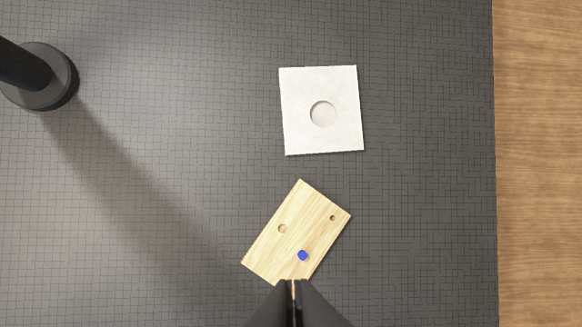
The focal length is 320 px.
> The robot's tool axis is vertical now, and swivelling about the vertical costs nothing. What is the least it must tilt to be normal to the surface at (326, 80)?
0°
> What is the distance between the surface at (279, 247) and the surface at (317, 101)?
9 in
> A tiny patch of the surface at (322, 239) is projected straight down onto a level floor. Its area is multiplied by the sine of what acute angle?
90°
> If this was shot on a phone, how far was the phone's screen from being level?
8°
